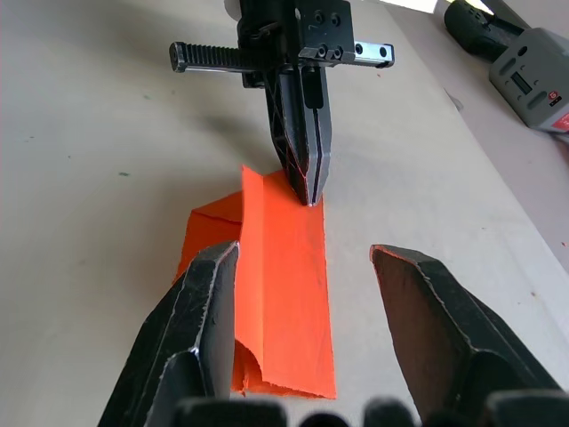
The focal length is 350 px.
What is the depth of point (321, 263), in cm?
18.4
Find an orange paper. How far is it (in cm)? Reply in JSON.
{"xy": [283, 340], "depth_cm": 14.8}
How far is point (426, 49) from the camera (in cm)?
41.5
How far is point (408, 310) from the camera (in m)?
0.08
